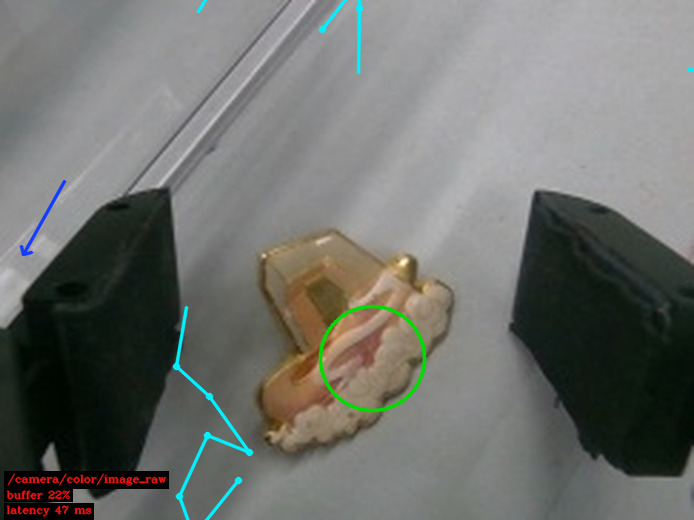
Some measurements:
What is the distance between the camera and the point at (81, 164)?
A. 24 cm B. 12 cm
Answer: B.
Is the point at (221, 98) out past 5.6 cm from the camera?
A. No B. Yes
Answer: B.
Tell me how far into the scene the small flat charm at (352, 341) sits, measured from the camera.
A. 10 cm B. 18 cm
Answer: A.
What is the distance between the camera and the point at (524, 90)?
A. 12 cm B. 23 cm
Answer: A.
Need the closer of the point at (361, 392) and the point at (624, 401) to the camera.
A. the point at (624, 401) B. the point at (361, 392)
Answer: A.
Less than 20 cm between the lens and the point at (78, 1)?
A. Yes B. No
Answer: A.
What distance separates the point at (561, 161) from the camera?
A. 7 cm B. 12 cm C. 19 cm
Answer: B.
